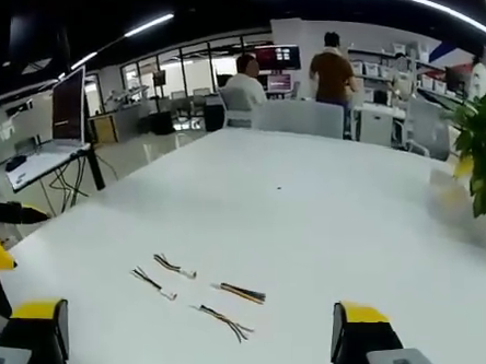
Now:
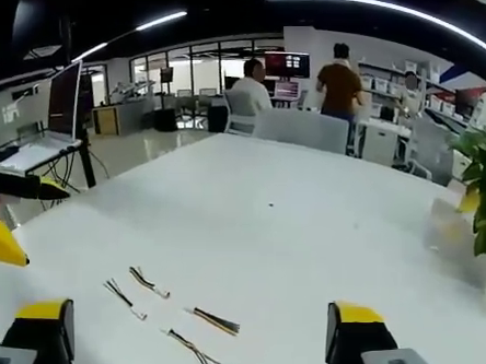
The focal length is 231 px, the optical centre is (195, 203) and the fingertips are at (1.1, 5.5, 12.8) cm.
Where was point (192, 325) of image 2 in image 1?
[221, 298]
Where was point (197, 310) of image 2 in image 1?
[224, 285]
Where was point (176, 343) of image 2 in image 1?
[208, 317]
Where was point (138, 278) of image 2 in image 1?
[163, 263]
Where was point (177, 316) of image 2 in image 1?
[206, 292]
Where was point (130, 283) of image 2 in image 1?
[156, 268]
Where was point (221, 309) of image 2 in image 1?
[246, 282]
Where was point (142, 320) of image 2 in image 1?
[172, 300]
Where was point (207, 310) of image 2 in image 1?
[233, 284]
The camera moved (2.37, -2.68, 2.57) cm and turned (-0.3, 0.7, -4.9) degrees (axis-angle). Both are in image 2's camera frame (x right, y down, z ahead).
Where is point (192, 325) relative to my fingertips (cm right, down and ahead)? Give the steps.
In image 1: (221, 298)
Lens distortion: too large to triangulate
Estimated depth ≈ 27.0 cm
Right of the camera ≈ -0.5 cm
Down from the camera ≈ 15.9 cm
Offset = (right, down, depth) - fingertips = (-0.5, 15.9, 27.0) - (1.1, 5.5, 12.8) = (-1.6, 10.4, 14.2) cm
Between the fingers? no
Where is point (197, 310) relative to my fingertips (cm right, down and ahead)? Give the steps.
In image 1: (224, 285)
Lens distortion: too large to triangulate
Estimated depth ≈ 28.7 cm
Right of the camera ≈ 0.3 cm
Down from the camera ≈ 14.6 cm
Offset = (right, down, depth) - fingertips = (0.3, 14.6, 28.7) - (1.1, 5.5, 12.8) = (-0.8, 9.1, 15.9) cm
Between the fingers? no
